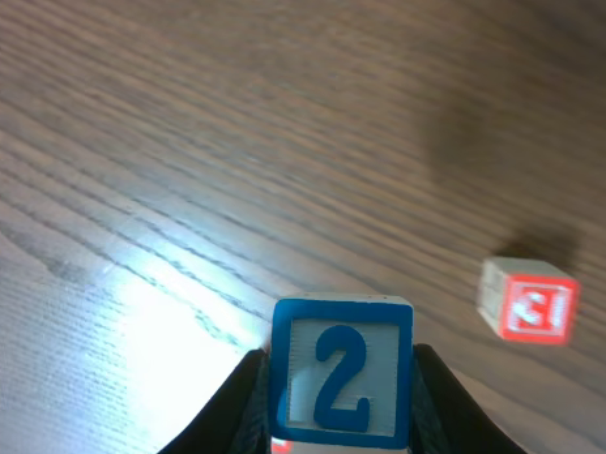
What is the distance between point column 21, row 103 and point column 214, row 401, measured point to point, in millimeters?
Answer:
207 millimeters
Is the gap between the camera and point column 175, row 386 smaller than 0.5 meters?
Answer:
Yes
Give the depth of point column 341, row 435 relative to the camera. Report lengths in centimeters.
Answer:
8.3 centimeters
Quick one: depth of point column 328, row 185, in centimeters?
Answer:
20.5 centimeters
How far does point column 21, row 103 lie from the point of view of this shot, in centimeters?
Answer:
21.4 centimeters
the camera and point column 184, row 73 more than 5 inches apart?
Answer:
Yes
